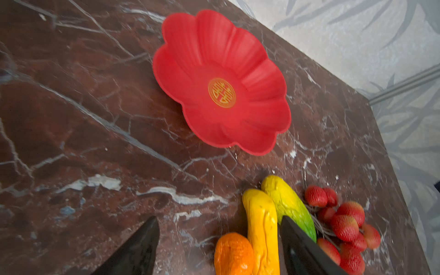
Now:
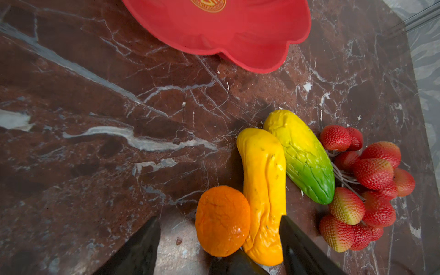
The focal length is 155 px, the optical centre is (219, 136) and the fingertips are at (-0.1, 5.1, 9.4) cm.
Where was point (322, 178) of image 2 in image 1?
[305, 230]
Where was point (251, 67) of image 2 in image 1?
[253, 151]
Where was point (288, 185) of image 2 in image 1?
[279, 234]
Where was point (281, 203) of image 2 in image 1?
[274, 248]
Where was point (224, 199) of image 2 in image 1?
[236, 243]
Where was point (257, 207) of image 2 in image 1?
[258, 251]
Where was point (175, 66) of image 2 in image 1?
[203, 144]
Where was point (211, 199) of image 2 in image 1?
[227, 243]
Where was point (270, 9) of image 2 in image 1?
[263, 105]
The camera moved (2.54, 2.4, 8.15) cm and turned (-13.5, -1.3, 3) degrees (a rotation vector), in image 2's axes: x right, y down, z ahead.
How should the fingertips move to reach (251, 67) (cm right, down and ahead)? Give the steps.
Match in image 1: (253, 151)
Lens distortion: small, but non-square pixels can throw off triangulation
Depth ≈ 14.1 cm
Right of the camera ≈ 3.0 cm
Down from the camera ≈ -6.0 cm
Offset = (right, down, depth) − fingertips = (3.0, -6.0, 14.1) − (-0.1, 5.1, 9.4) = (3.1, -11.1, 4.7) cm
If I closed now, would that point be between the fingertips? no
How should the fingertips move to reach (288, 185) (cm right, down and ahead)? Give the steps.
Match in image 1: (279, 234)
Lens distortion: small
Corrected for the turn = (279, 234) rotated by (13.5, 1.3, -3) degrees = (280, 186)
Disparity in x = 280 − 288 = -8 px, too small to triangulate
Depth ≈ 20.6 cm
Right of the camera ≈ 9.2 cm
Down from the camera ≈ 6.1 cm
Offset = (right, down, depth) − fingertips = (9.2, 6.1, 20.6) − (-0.1, 5.1, 9.4) = (9.3, 1.0, 11.2) cm
If I closed now, would that point be between the fingertips? no
